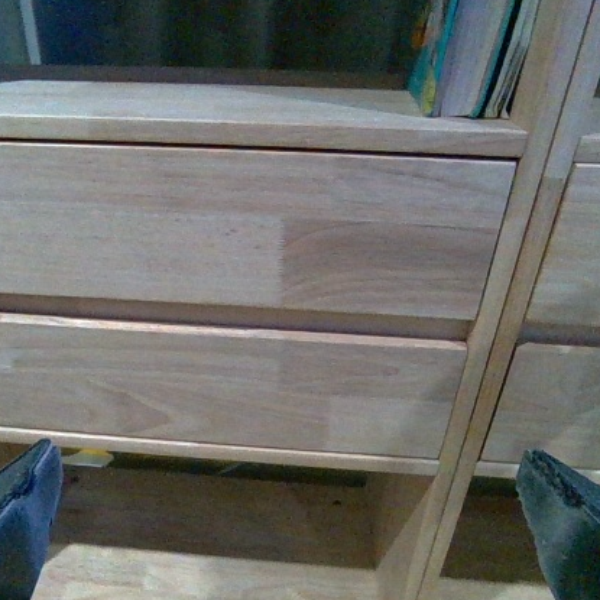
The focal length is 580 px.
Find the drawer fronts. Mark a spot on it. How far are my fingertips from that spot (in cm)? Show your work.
Where the fingertips would meet: pixel (286, 466), depth ≈ 10.2 cm
Drawer fronts: pixel (152, 229), depth ≈ 45.5 cm
Ahead = object depth − fingertip depth = 45.5 − 10.2 = 35.3 cm
Right of the fingertips ≈ -7.5 cm
Down from the fingertips ≈ -11.2 cm
Total distance = √(ahead² + right² + down²) = √(35.3² + (-7.5)² + (-11.2)²) = 37.8 cm
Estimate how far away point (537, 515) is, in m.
0.096
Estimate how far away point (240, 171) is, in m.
0.424
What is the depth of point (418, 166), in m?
0.411
